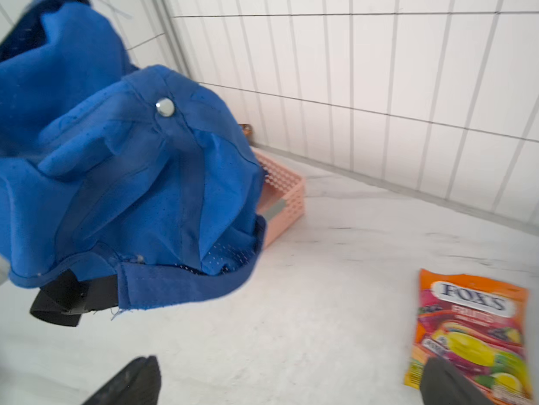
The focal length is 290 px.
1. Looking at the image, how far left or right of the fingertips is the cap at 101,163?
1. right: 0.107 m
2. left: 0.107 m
2
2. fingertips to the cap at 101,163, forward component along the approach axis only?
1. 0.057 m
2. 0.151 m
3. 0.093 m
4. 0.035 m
3
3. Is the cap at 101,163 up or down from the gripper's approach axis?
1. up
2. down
1
